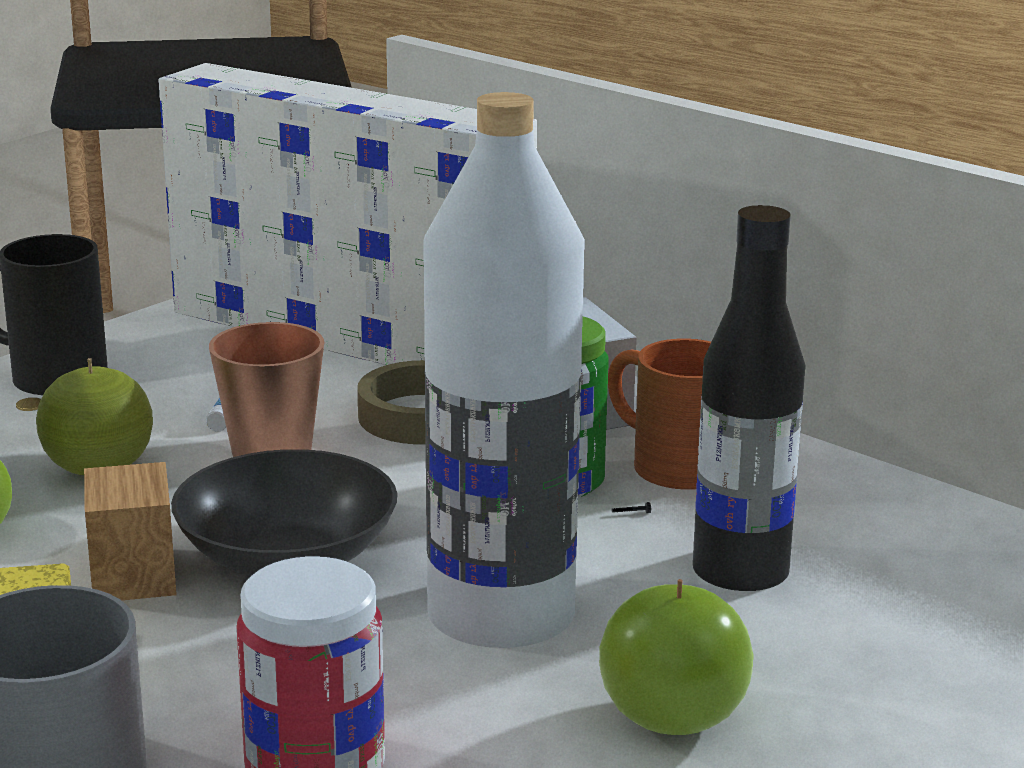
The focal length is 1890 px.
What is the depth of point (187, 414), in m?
1.38
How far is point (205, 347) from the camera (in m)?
1.49
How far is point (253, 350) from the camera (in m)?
1.32
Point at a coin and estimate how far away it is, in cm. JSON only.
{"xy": [28, 404], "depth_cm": 138.4}
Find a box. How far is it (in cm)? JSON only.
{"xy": [306, 203], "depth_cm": 144.5}
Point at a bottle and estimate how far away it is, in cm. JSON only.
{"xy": [502, 391], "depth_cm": 102.3}
